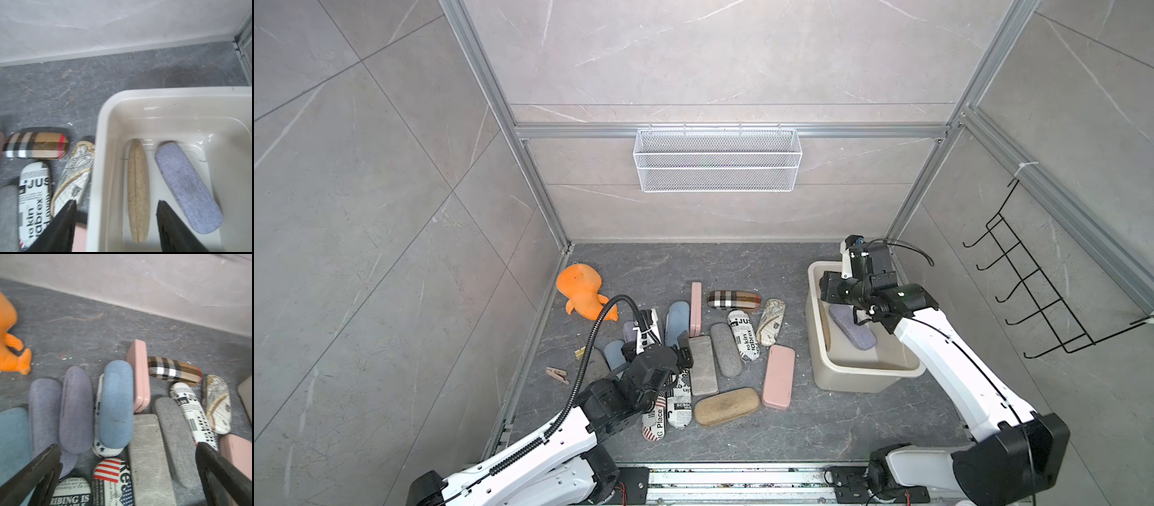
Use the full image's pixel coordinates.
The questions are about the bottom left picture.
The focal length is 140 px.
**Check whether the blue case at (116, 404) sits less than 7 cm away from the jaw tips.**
nope

